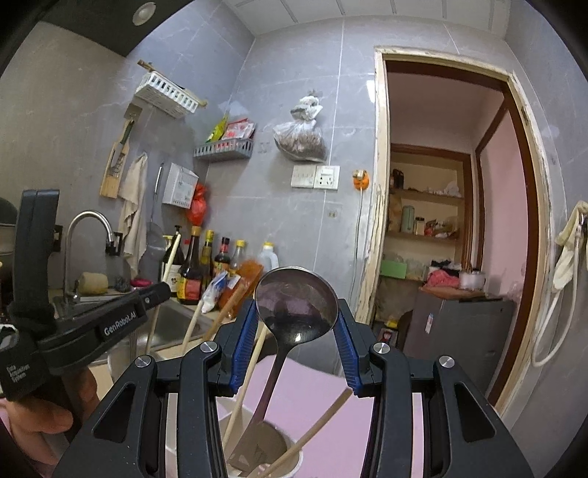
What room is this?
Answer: Kitchen
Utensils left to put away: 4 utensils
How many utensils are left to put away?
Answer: 4 utensils
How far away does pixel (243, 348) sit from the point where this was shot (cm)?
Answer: 8.4 cm
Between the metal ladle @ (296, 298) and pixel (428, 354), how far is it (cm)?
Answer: 112.6 cm
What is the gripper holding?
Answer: Nothing
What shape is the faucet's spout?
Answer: Curved, like a hook
